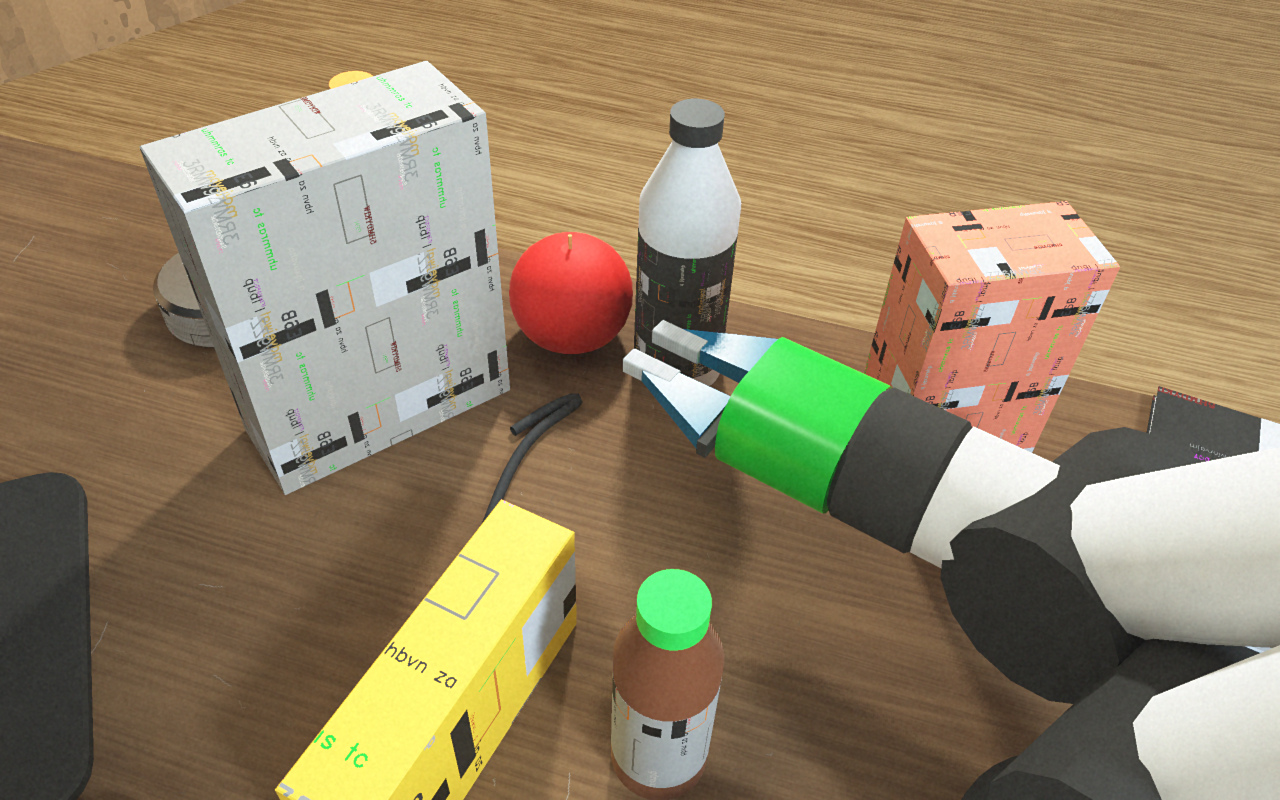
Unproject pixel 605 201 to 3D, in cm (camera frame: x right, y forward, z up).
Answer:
(-7.4, 219.7, 42.8)

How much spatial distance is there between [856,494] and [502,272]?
1.251 ft

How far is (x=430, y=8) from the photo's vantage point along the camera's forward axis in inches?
109.70

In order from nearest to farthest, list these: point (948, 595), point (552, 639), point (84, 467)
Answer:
point (948, 595), point (552, 639), point (84, 467)

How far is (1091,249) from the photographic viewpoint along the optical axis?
0.53m

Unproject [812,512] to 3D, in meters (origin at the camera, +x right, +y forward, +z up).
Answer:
(0.104, 0.617, -0.068)

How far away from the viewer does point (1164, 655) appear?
15.36 inches

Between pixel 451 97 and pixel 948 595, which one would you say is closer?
pixel 948 595

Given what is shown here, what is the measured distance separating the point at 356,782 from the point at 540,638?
124 mm

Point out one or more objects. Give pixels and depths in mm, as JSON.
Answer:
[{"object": "box", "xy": [343, 264], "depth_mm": 533}]

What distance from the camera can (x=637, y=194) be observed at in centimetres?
221.9

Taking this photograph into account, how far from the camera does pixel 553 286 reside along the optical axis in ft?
2.13

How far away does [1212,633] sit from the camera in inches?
14.11

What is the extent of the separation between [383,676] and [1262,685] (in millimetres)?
328

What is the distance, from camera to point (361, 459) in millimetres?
633

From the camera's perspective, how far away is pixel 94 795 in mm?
486

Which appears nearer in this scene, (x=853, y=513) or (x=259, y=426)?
(x=853, y=513)

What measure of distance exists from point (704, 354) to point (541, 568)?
5.74 inches
